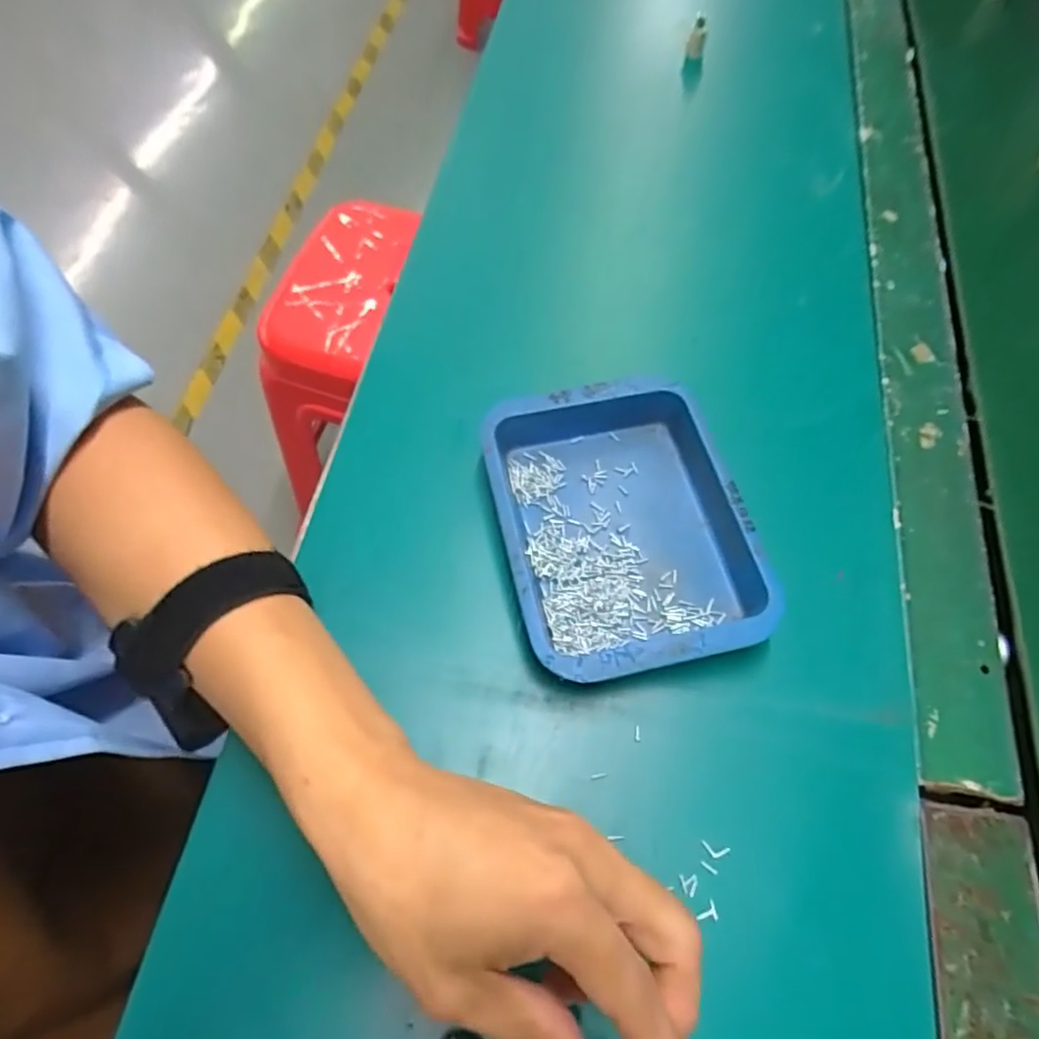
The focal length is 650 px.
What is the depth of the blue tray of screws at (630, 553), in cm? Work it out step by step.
Endpoints: (598, 389), (663, 669)
Actual size ≈ 14.5 cm
Size in the image = √((663 − 598)² + (669 − 389)²) = 287 px
Depth = focal length × actual size ÷ size in the image = 650 × 14.5 ÷ 287 = 32.8 cm
